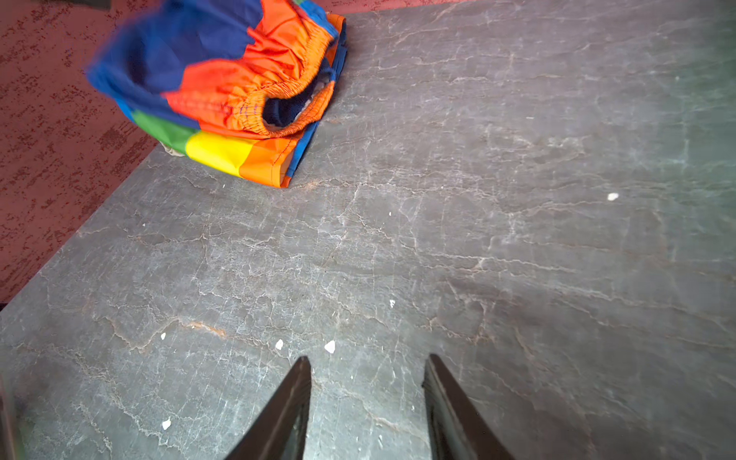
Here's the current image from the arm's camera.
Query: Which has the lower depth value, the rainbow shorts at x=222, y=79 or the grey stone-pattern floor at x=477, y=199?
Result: The grey stone-pattern floor
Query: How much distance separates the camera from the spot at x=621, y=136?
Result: 21.2 cm
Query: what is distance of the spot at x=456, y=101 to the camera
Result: 29.3 cm
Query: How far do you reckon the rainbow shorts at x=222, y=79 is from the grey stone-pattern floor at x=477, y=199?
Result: 32.5 cm
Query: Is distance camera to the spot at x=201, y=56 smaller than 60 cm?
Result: Yes
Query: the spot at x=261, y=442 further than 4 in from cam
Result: No
